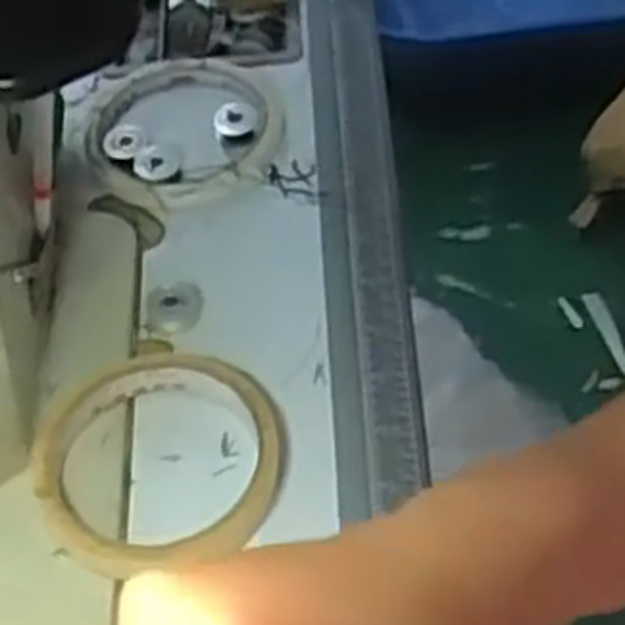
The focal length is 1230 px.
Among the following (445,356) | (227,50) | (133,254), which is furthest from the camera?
(445,356)

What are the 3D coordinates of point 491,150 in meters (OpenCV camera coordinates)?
(0.229, -0.207, 1.589)

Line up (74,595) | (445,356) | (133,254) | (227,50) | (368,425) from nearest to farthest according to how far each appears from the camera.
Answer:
(74,595), (368,425), (133,254), (227,50), (445,356)

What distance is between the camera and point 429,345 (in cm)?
146.4

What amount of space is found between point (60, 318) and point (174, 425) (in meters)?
0.074

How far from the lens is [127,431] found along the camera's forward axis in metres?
0.483

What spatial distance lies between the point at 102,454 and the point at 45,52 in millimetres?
208

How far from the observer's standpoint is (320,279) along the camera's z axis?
524 mm

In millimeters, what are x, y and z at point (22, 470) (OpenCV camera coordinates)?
(-110, 60, 464)

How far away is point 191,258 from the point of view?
1.760 ft

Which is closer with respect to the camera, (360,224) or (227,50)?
(360,224)

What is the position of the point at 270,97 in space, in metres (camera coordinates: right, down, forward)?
(-0.020, -0.103, 0.591)

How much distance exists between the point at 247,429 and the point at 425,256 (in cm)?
109.5

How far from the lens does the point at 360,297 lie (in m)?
0.533

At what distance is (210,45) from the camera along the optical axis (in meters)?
0.628

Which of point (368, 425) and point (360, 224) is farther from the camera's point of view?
point (360, 224)

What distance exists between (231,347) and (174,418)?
40 mm

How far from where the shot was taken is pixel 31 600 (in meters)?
0.438

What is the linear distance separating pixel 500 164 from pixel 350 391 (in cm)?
113.8

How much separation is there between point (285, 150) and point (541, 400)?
35.82 inches

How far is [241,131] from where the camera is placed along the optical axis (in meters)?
0.575

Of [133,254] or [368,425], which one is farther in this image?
[133,254]

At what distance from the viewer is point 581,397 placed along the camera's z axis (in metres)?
1.417
